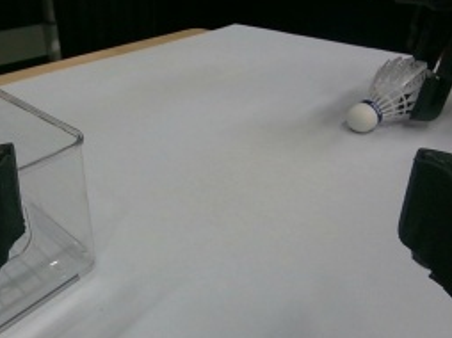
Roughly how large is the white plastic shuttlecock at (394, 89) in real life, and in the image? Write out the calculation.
Real size ~ 8.1 cm
Opposite edges: (365, 130), (417, 60)
Apparent size = sqrt((417 - 365)**2 + (130 - 60)**2) = 87 px
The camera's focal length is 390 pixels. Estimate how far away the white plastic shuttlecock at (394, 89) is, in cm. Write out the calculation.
Depth = focal length * real size / apparent size = 390 * 8.1 / 87 = 36.3 cm
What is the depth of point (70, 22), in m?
1.932
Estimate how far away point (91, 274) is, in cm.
20.7
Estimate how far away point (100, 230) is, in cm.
23.8
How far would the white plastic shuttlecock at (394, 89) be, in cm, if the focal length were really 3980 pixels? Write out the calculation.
Depth = focal length * real size / apparent size = 3980 * 8.1 / 87 = 370.6 cm
